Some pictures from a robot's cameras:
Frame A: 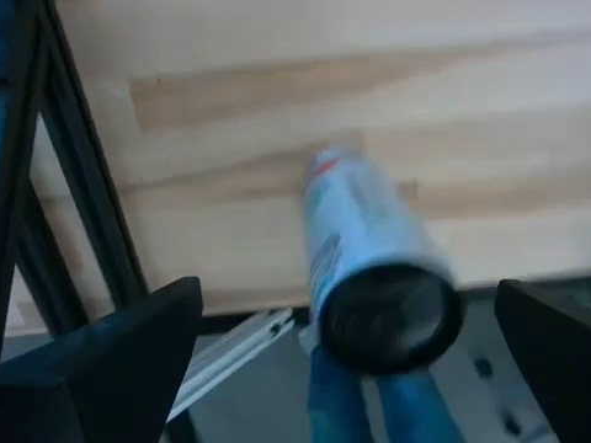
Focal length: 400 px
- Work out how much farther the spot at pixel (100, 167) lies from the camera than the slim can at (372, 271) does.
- 5.4 in.
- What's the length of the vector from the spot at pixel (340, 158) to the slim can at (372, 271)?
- 4.9 in.
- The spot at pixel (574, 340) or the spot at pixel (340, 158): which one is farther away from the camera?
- The spot at pixel (340, 158).
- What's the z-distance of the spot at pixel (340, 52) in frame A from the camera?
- 10.1 in.
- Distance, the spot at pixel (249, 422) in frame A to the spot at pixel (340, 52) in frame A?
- 14.2 in.
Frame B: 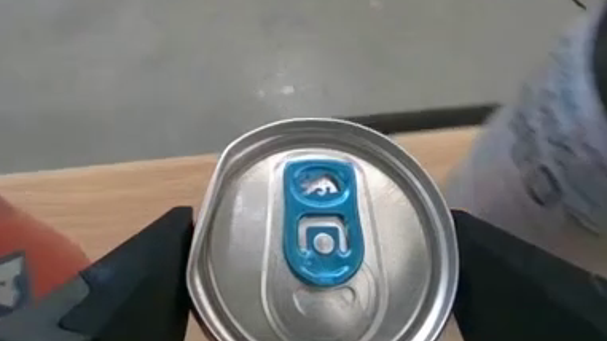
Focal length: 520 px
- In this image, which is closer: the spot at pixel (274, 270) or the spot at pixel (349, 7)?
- The spot at pixel (274, 270).
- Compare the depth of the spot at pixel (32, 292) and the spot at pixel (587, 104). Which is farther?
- The spot at pixel (32, 292).
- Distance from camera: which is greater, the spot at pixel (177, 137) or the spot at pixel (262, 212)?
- The spot at pixel (177, 137).
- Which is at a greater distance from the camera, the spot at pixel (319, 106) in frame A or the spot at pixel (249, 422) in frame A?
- The spot at pixel (249, 422) in frame A.
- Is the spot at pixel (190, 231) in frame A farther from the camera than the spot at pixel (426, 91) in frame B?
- No.
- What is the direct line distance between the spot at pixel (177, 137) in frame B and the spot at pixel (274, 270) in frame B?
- 50.2 in.
